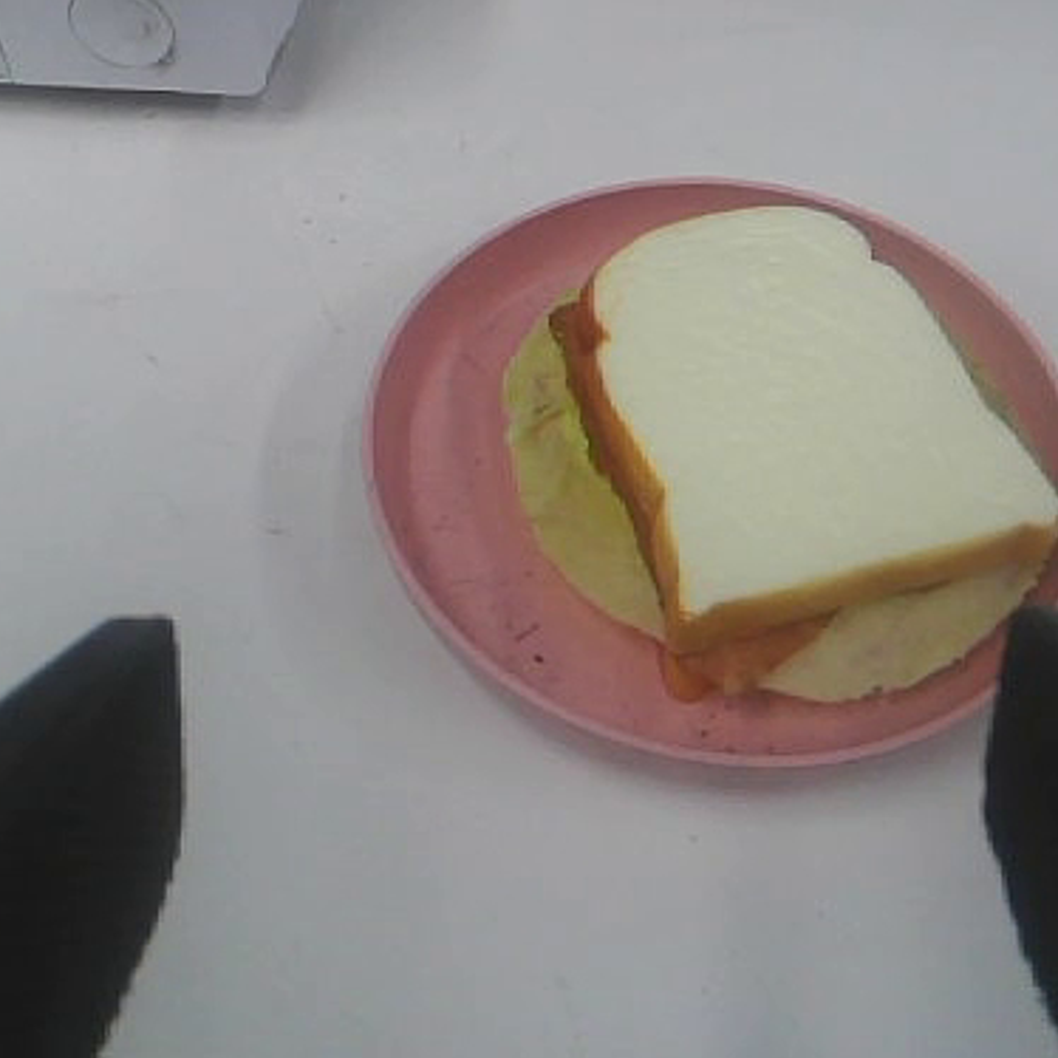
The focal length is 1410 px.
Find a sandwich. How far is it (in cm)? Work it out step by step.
Pixel: (768, 471)
Endpoints: (611, 258), (918, 679)
Apparent span = sqrt((918 - 611)^2 + (679 - 258)^2) = 521 px
Actual span ≈ 14.5 cm
Depth = focal length * actual span / apparent span = 1410 * 14.5 / 521 = 39.2 cm
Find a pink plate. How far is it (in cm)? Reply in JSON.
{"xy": [471, 564], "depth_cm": 40.0}
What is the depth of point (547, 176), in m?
0.523
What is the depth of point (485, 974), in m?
0.334
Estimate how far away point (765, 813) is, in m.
0.362
